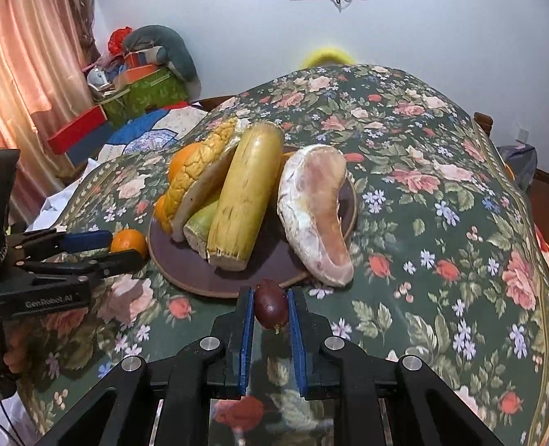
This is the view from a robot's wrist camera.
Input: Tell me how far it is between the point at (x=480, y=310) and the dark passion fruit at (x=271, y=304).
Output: It comes to 6.4 inches.
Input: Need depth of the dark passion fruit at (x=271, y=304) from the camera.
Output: 4.2 inches, roughly.
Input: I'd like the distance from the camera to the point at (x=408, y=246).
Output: 7.2 inches.
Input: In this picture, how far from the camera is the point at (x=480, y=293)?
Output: The camera is 5.8 inches from the point at (x=480, y=293).
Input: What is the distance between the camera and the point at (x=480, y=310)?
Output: I'd estimate 5.4 inches.
